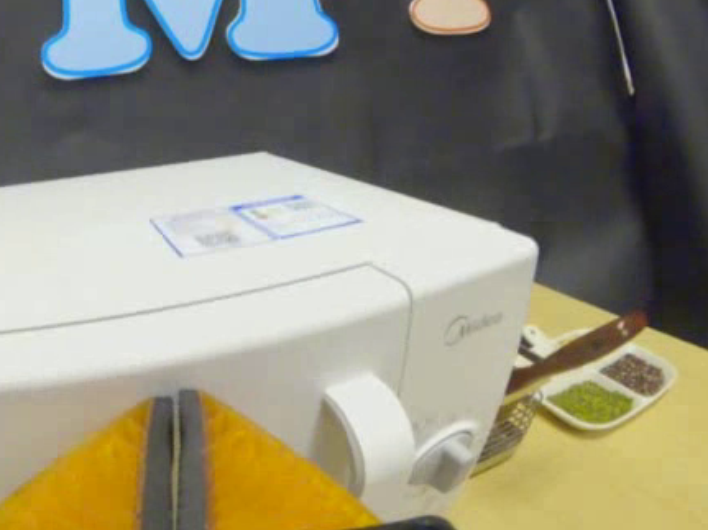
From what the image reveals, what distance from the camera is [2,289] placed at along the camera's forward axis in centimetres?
16.5

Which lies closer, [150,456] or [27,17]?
[150,456]

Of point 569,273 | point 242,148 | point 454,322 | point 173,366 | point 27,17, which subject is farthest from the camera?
point 569,273

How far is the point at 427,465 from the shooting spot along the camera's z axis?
24.6 cm

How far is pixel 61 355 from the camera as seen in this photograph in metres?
0.13

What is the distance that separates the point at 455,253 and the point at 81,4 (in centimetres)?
46.2

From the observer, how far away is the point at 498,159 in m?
0.80

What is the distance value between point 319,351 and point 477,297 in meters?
0.07

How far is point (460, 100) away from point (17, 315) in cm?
71.3

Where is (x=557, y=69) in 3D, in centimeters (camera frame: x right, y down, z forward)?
(40.6, -36.7, 86.8)

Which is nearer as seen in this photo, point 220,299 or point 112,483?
point 112,483

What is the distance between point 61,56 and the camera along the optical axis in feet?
1.36

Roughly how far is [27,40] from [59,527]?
50.5 centimetres

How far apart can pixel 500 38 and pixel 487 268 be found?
719mm

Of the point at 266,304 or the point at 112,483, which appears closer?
the point at 112,483

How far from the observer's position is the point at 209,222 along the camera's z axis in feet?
0.81

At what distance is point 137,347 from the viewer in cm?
14.4

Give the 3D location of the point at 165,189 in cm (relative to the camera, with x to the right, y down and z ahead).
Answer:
(-11.7, -5.3, 30.8)

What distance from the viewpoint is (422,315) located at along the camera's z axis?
19.5cm

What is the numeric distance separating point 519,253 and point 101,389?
173 mm

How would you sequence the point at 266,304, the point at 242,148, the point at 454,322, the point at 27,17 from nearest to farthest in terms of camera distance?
the point at 266,304 < the point at 454,322 < the point at 27,17 < the point at 242,148

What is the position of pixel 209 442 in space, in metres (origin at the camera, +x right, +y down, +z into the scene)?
(-0.033, 0.053, 0.126)

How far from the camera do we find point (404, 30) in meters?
0.66
